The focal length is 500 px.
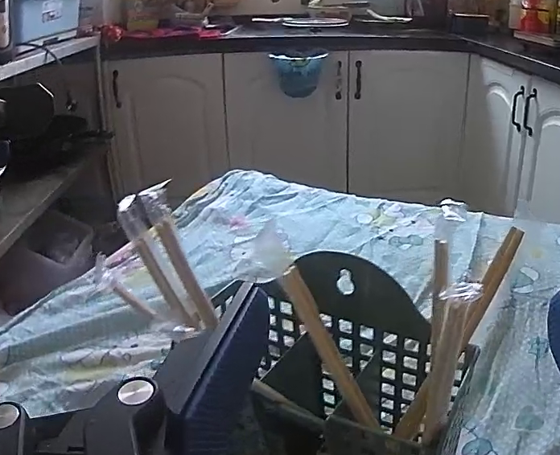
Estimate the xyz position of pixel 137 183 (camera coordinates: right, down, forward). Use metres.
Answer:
(-0.525, -0.145, 1.747)

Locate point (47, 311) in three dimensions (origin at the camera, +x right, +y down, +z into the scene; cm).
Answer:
(-27.5, 10.1, 52.6)

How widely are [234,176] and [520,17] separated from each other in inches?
56.68

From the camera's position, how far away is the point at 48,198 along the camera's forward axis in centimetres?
122.4

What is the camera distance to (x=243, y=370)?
0.11m

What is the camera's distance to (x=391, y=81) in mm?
1554

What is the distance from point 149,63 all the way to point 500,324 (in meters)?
1.43

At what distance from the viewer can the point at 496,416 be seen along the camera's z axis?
35.5 centimetres

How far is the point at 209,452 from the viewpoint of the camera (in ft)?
0.29

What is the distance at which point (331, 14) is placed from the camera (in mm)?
1805

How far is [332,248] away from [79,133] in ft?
3.65

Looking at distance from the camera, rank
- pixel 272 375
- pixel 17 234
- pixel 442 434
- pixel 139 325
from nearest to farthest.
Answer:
pixel 442 434 < pixel 272 375 < pixel 139 325 < pixel 17 234

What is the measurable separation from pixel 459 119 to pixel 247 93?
0.74m

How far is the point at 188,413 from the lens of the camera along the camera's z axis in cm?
8.5

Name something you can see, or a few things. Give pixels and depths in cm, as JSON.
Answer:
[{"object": "wrapped chopsticks", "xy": [325, 350], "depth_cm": 25.8}]

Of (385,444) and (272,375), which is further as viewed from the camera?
(272,375)

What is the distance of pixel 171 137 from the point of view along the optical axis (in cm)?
166.6

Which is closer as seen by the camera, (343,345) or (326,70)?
(343,345)
